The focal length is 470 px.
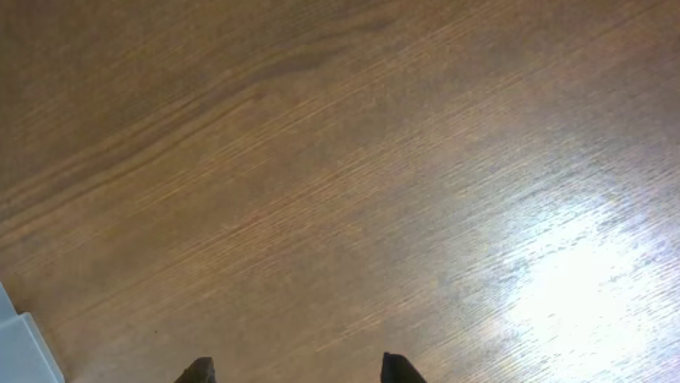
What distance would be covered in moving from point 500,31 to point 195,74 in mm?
208

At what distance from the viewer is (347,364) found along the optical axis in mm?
347

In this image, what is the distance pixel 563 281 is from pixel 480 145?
0.119 metres

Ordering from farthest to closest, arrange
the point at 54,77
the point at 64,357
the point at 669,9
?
the point at 669,9
the point at 64,357
the point at 54,77

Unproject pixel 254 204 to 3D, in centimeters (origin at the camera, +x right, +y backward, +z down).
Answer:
(-6.1, -32.7, 0.9)

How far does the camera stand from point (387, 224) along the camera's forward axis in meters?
0.339

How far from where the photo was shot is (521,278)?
1.162 ft

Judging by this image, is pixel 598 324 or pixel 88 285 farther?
pixel 598 324

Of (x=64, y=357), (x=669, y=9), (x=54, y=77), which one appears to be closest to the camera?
(x=54, y=77)

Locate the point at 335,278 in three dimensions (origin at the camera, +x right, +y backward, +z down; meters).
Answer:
(-0.004, -0.339, 0.063)

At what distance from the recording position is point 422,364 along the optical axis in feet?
1.160

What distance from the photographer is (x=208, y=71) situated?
314 millimetres

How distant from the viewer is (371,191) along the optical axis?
0.335 metres

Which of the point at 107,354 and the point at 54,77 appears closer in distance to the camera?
the point at 54,77

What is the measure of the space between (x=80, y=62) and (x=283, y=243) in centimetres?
18.7

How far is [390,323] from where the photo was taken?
347 mm

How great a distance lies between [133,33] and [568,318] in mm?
371

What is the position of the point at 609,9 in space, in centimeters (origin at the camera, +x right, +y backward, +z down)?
(18.0, -34.0, -12.2)

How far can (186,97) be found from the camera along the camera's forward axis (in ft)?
1.031

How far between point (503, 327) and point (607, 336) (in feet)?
0.259

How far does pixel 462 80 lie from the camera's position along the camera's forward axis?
1.096ft

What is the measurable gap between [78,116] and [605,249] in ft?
1.268
